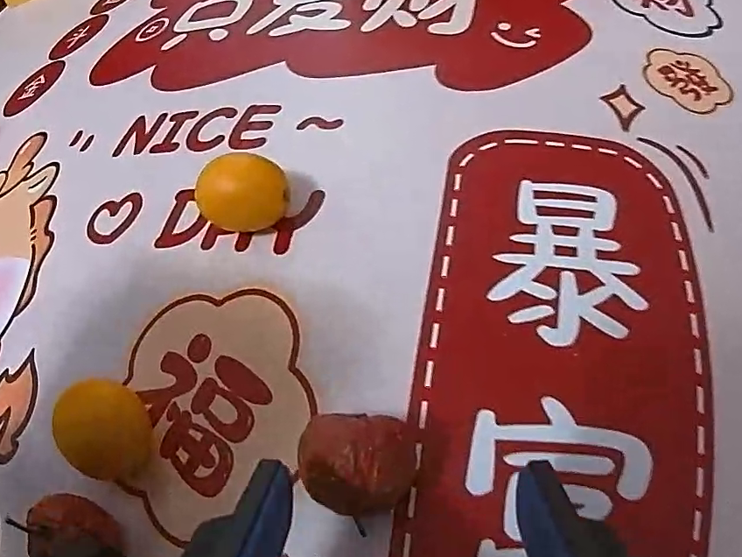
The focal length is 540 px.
### Tapping the brownish fruit @ (355, 458) on its left side as the camera sees it: will that move the brownish fruit @ (355, 458) away from the small orange @ (243, 189)?
yes

### To get the small orange @ (243, 189) more centred, should the arm rotate the camera a bit right?
no

### If the screen darkens row by row starting at the top, which of the small orange @ (243, 189) or the brownish fruit @ (355, 458) goes dark first?
the small orange

